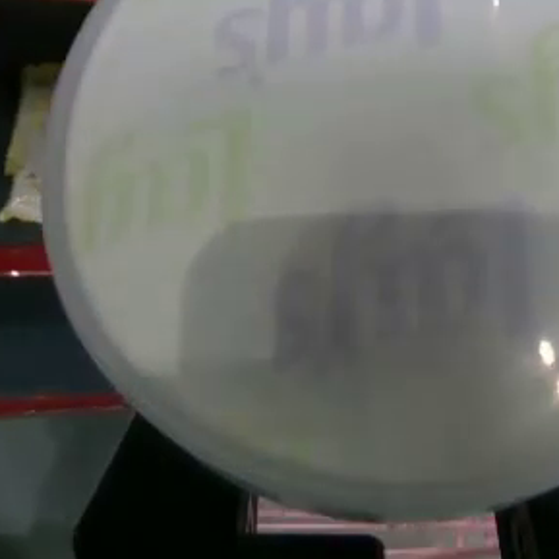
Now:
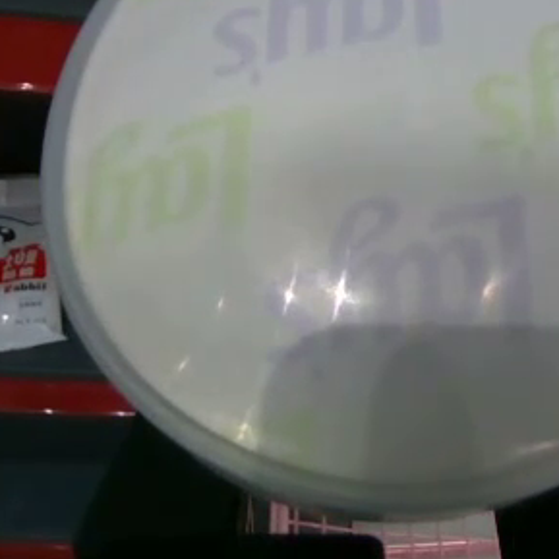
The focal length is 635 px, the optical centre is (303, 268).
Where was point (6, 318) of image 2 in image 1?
out of view
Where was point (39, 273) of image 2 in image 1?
out of view
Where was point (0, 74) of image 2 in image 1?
out of view
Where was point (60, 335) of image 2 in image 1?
out of view
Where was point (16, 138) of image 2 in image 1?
out of view
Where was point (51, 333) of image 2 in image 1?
out of view
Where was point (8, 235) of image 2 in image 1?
out of view
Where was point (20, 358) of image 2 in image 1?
out of view
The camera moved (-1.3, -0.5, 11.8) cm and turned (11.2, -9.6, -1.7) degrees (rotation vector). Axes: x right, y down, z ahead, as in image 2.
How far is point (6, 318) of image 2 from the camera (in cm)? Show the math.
In image 1: out of view, so can't triangulate
Depth by eye ≈ 67.5 cm
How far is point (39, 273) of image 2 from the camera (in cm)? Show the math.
In image 1: out of view, so can't triangulate
Depth by eye ≈ 69.6 cm
